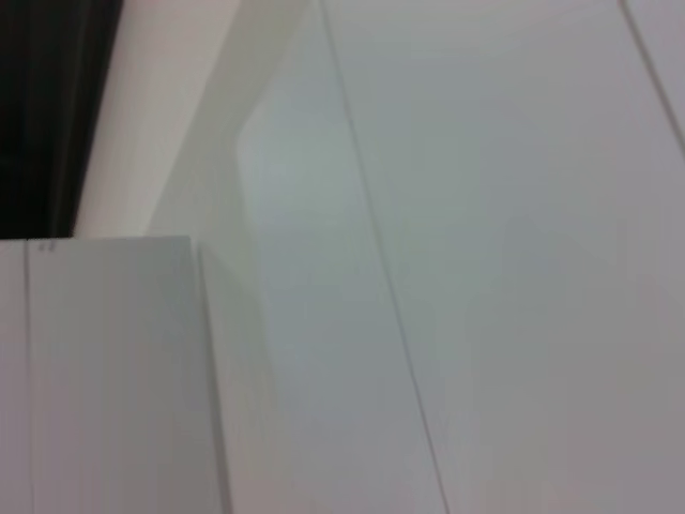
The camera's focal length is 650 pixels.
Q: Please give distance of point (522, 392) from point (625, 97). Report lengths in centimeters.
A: 26.0
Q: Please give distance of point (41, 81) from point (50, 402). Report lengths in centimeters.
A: 253.3
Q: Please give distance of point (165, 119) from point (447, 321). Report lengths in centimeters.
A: 123.8
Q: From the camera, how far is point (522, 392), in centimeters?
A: 57.7
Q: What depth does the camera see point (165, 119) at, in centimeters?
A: 167.4
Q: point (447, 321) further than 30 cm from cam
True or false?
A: true
